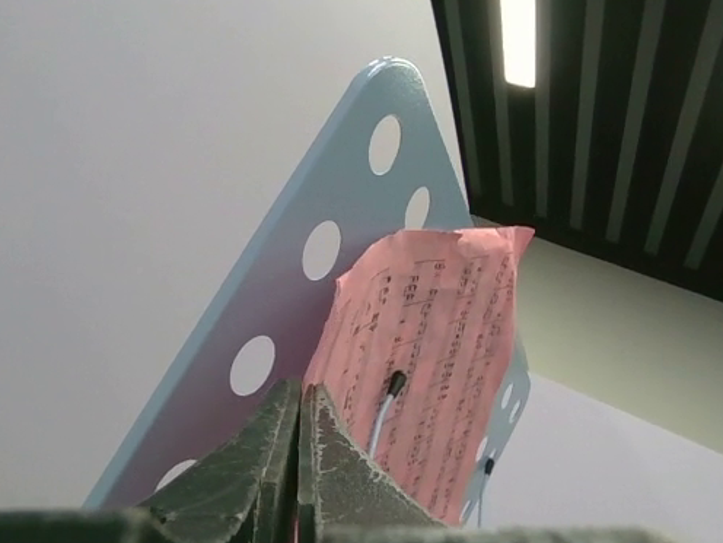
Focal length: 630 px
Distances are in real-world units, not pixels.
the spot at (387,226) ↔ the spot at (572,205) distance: 2.11 m
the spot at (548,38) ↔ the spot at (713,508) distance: 1.35 m
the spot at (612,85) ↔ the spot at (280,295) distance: 1.82 m
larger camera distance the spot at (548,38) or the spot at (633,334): the spot at (633,334)
